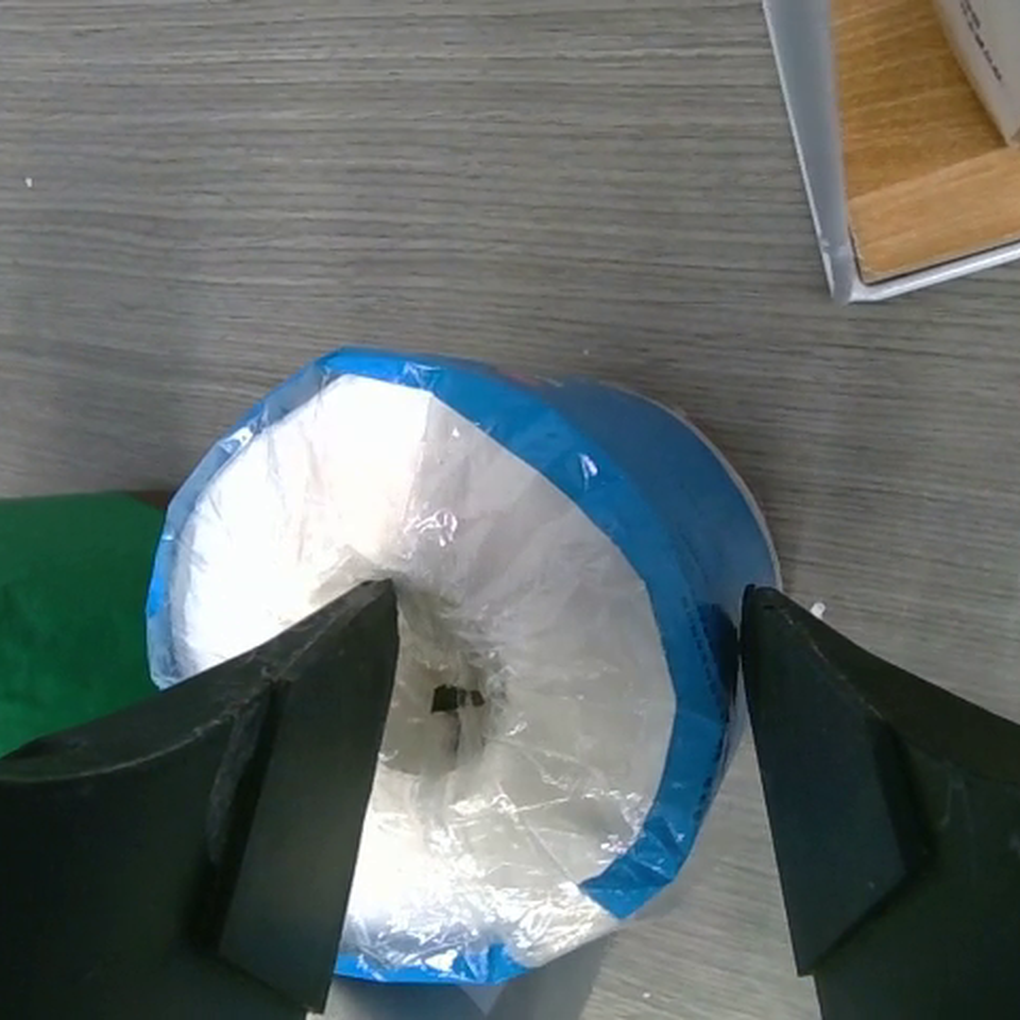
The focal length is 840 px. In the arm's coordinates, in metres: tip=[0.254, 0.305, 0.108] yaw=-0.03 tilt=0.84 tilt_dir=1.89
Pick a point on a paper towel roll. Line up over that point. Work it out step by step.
Paper towel roll: pixel (568, 542)
Spot straight below the gripper: (563, 609)
Error right in the image: about 0.007 m
Error up in the image: about 0.014 m
Image right, in the arm's axes = (cos(yaw), sin(yaw)) = (cos(-0.03), sin(-0.03)) = (1.000, -0.030)
Image up, in the arm's axes = (-sin(yaw), cos(yaw)) = (0.030, 1.000)
Move = error right * image right + error up * image up = 0.007 * (1.000, -0.030) + 0.014 * (0.030, 1.000) = (0.007, 0.014) m
Target = tip + move = (0.254, 0.305) + (0.007, 0.014) = (0.261, 0.319) m
Length of the move = sqrt(0.007^2 + 0.014^2) = 0.016 m
Lined up before moving (within 0.02 m)? 0.016 < 0.02, so yes
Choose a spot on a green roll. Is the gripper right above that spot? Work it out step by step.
Green roll: pixel (20, 593)
Spot straight below the gripper: (563, 609)
Error right in the image: about -0.142 m
Error up in the image: about -0.008 m
Image right, in the arm's axes = (cos(yaw), sin(yaw)) = (cos(-0.03), sin(-0.03)) = (1.000, -0.030)
Image up, in the arm's axes = (-sin(yaw), cos(yaw)) = (0.030, 1.000)
Move = error right * image right + error up * image up = -0.142 * (1.000, -0.030) + (-0.008) * (0.030, 1.000) = (-0.142, -0.004) m
Target = tip + move = (0.254, 0.305) + (-0.142, -0.004) = (0.112, 0.301) m
Length of the move = sqrt((-0.142)^2 + (-0.004)^2) = 0.142 m
Lined up (within 0.02 m)? 0.142 >= 0.02, so no
